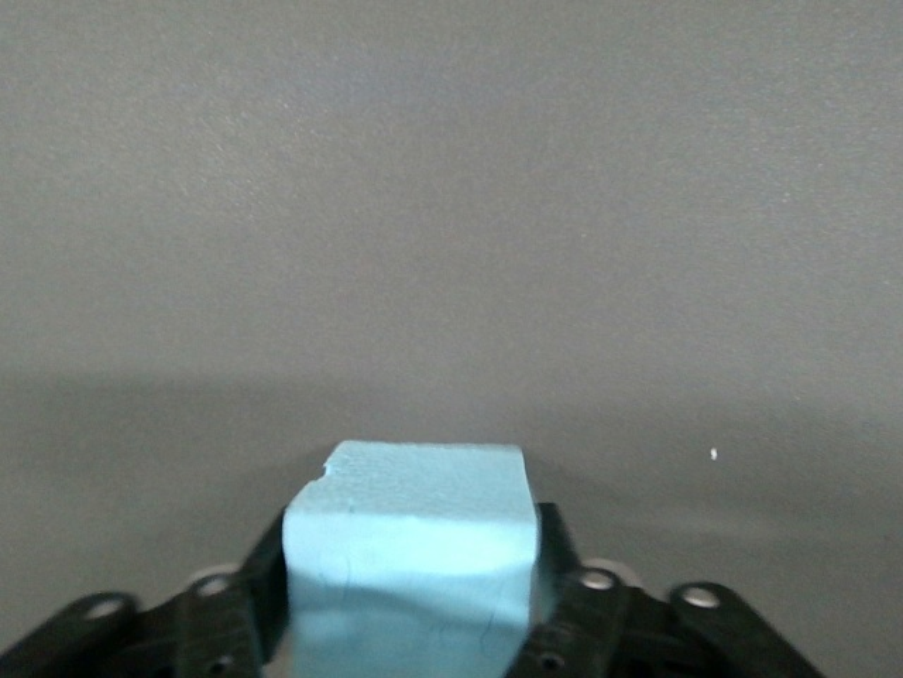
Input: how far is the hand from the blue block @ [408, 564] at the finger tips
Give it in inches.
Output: Approx. 1.6 inches
